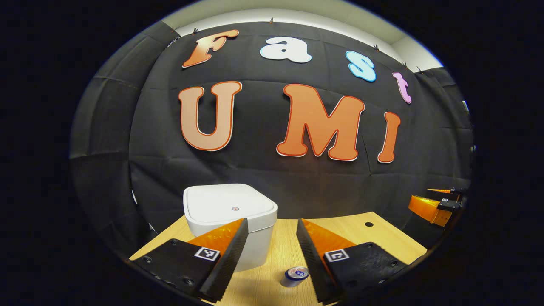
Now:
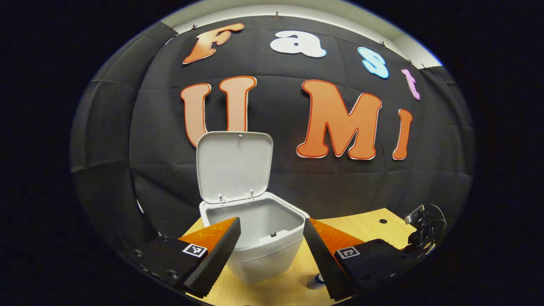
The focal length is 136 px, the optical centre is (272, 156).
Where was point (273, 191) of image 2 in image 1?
[255, 187]
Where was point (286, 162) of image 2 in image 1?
[266, 159]
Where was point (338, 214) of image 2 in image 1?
[320, 214]
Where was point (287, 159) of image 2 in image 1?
[267, 157]
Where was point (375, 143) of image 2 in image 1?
[357, 145]
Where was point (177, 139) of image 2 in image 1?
[172, 135]
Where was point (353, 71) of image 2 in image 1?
[337, 75]
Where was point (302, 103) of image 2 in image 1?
[283, 105]
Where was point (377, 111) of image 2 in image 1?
[359, 113]
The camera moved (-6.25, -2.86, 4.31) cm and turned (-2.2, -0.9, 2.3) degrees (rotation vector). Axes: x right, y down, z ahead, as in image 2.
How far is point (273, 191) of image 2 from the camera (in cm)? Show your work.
In image 1: (255, 187)
Lens distortion: too large to triangulate
Depth ≈ 52.1 cm
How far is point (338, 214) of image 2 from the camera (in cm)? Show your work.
In image 1: (320, 214)
Lens distortion: too large to triangulate
Depth ≈ 59.3 cm
